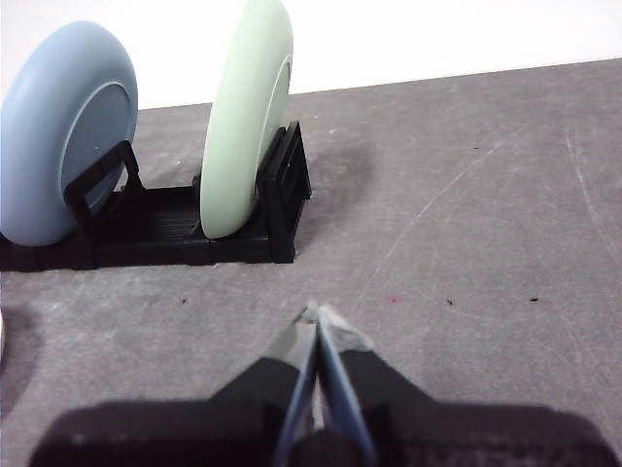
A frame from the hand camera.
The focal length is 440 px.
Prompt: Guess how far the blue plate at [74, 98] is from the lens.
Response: 32.2 centimetres.

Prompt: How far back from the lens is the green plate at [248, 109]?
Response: 27.8 centimetres.

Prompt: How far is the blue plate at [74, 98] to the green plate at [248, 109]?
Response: 14.3 centimetres.

